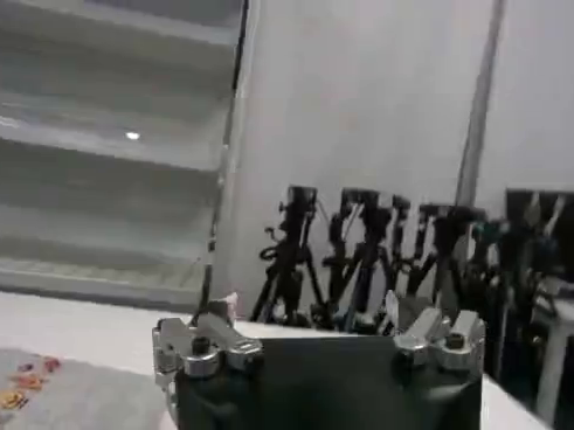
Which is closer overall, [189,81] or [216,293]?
[189,81]

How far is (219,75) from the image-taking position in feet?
4.584

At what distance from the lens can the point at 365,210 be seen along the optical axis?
1280 millimetres

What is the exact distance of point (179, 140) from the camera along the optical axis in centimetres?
143.7

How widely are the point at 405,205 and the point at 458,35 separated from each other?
97.8 centimetres

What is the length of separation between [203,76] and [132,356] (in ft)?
3.775

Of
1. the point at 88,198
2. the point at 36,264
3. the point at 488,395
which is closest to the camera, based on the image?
the point at 488,395

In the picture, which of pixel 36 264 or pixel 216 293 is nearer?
pixel 36 264

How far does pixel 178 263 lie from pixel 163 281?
0.655 feet

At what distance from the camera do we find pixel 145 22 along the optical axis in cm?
105.5

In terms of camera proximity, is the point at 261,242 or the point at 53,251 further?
the point at 261,242

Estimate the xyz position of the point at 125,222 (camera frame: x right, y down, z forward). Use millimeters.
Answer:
(-568, 27, 1393)

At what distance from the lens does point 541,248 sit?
1.245 meters

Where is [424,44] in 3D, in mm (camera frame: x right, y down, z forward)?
(631, -776, 1746)

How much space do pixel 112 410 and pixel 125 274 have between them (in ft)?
2.774

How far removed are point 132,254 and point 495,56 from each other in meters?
1.812

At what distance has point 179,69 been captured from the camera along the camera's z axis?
4.582 ft

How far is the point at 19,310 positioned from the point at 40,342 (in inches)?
5.52

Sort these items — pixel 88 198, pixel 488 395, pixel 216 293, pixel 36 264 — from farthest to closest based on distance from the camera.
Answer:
pixel 216 293
pixel 88 198
pixel 36 264
pixel 488 395

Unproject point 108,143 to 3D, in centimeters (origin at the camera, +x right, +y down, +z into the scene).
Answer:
(-46.5, -18.7, 103.3)

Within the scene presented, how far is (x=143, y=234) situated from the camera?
1.403 metres

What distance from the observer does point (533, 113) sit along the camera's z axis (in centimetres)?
183.0

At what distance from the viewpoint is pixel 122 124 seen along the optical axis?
1407 millimetres
